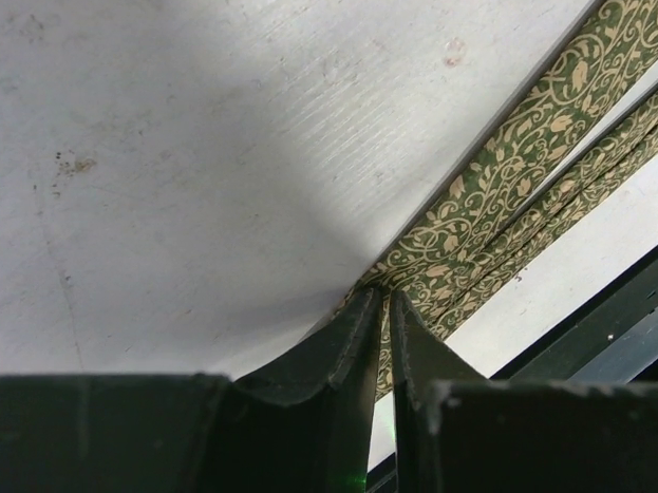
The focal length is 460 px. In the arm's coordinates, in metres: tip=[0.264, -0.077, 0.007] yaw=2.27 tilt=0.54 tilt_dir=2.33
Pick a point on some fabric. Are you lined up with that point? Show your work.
Fabric: at (461, 252)
Where the gripper would land: (377, 289)
Error right in the image ~ 0.031 m
Error up in the image ~ 0.005 m
Image right, in the arm's axes = (cos(yaw), sin(yaw)) = (cos(2.27), sin(2.27)) = (-0.644, 0.765)
Image up, in the arm's axes = (-sin(yaw), cos(yaw)) = (-0.765, -0.644)
Move = error right * image right + error up * image up = 0.031 * (-0.644, 0.765) + 0.005 * (-0.765, -0.644) = (-0.024, 0.020) m
Target = tip + move = (0.264, -0.077) + (-0.024, 0.020) = (0.240, -0.057) m
Length of the move = sqrt((-0.024)**2 + 0.020**2) = 0.031 m
Lined up (within 0.02 m)? 0.031 >= 0.02, so no
